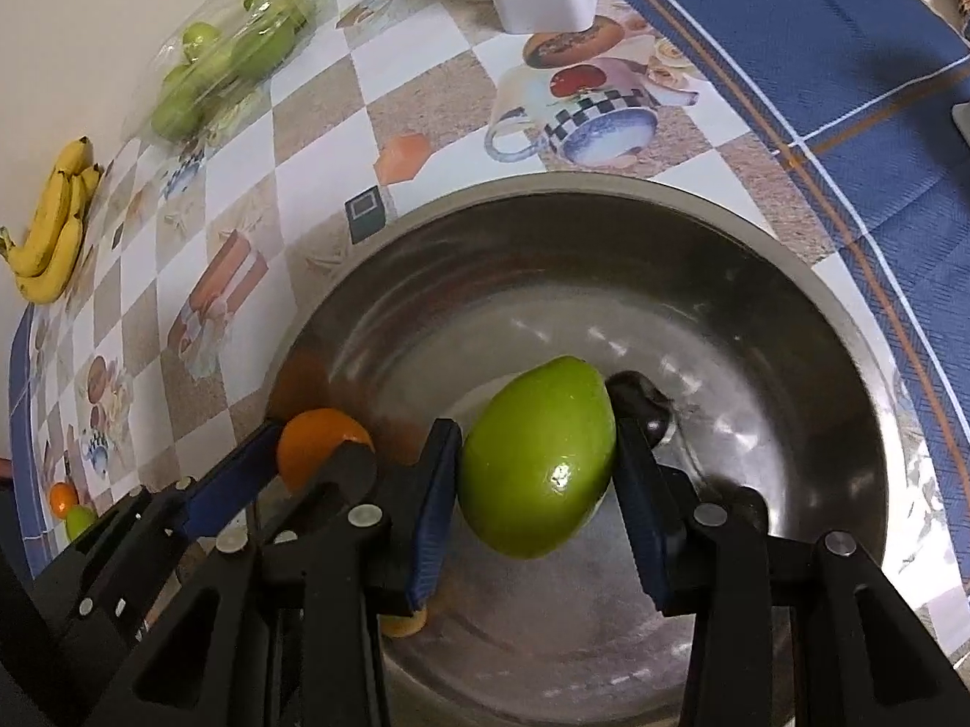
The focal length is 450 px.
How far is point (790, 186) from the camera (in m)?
0.154
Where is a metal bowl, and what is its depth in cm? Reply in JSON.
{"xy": [552, 657], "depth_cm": 13.6}
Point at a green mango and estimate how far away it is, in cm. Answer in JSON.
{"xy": [539, 452], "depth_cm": 9.8}
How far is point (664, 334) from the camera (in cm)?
14.6
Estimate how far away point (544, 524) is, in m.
0.097
